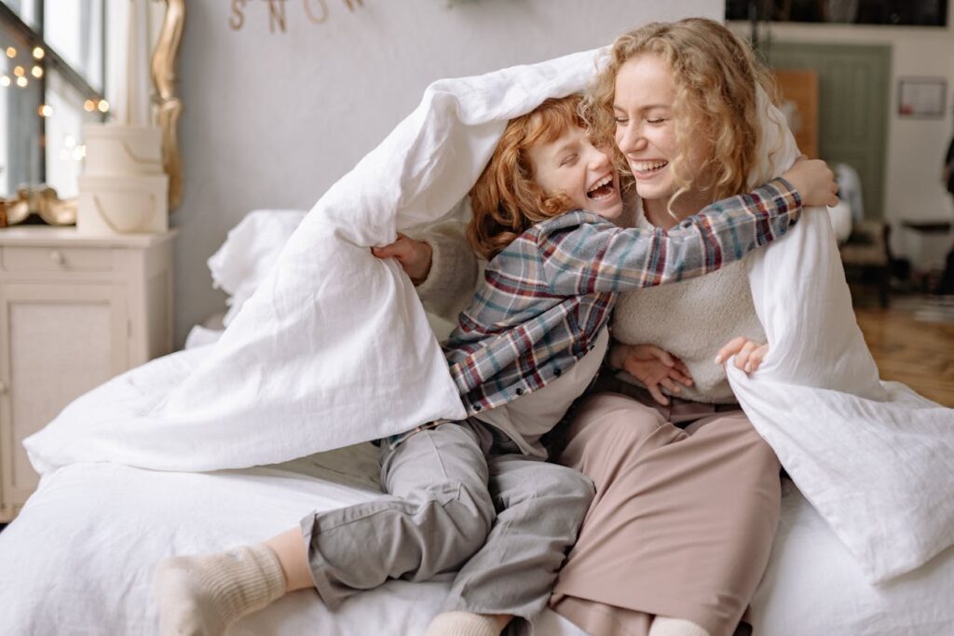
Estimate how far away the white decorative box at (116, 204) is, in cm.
273.4
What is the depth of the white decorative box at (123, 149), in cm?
274.2
